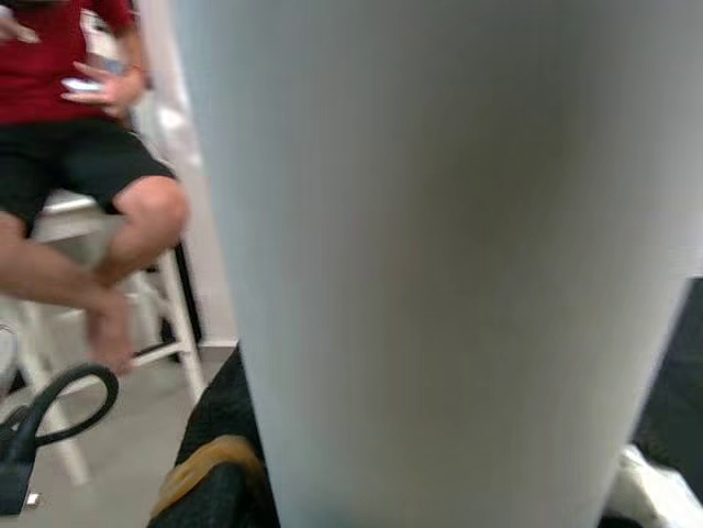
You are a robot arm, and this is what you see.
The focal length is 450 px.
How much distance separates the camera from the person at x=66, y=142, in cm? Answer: Somewhere near 90.2 centimeters.
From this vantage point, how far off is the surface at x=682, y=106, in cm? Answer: Close to 3.3 centimeters.
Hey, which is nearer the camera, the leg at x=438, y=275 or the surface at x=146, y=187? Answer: It looks like the leg at x=438, y=275 is nearer.
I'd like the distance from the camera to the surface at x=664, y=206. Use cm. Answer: The depth is 3.7 centimeters.
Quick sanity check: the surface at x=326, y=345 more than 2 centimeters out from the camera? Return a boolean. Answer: True
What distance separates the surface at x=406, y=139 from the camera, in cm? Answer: Somewhere near 3.4 centimeters.
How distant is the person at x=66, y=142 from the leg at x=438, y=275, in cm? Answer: Just about 107.5 centimeters.
